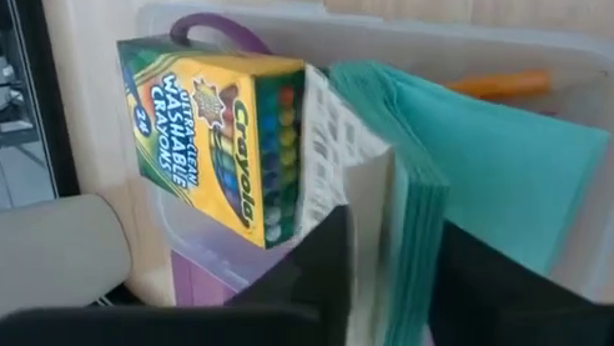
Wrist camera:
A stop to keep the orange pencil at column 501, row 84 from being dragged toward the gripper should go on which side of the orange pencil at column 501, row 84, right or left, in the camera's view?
Left

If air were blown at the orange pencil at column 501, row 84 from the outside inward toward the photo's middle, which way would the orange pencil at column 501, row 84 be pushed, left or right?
Left

